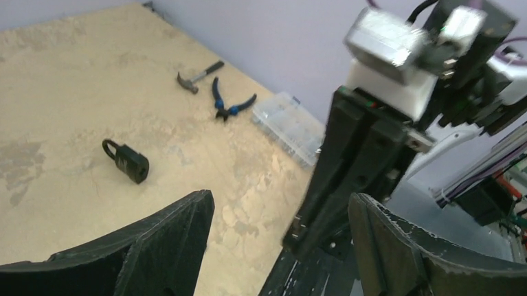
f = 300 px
In real life, the padlock is about 93 mm long.
Along the camera's viewing axis, the padlock is 470 mm out.
